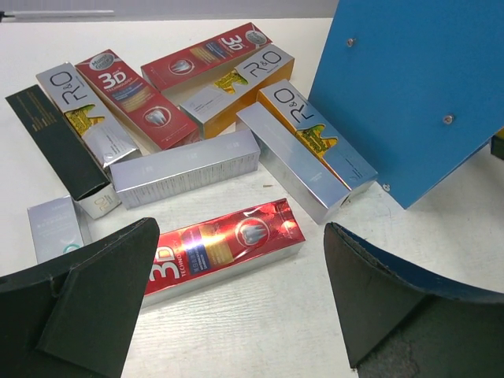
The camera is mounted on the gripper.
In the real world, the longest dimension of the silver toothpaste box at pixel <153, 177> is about 16.5cm.
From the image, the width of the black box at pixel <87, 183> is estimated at 4.2cm.
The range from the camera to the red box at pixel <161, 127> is 37.7cm.
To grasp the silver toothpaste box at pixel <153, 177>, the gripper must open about 5.3cm.
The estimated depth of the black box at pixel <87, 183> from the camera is 32.3cm.
